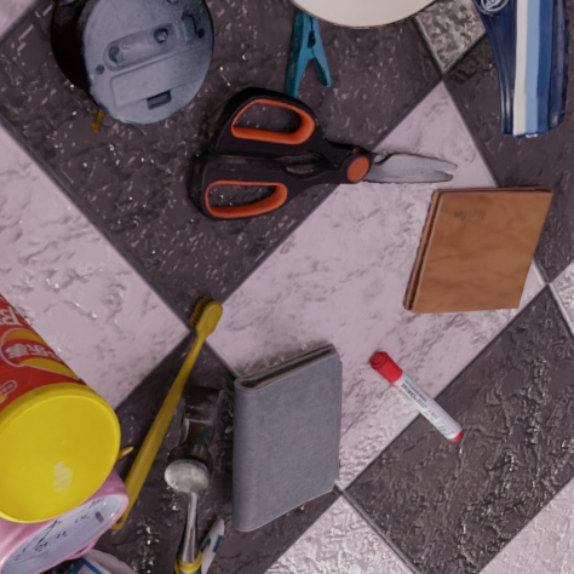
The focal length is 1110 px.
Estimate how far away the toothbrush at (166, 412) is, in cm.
80.0
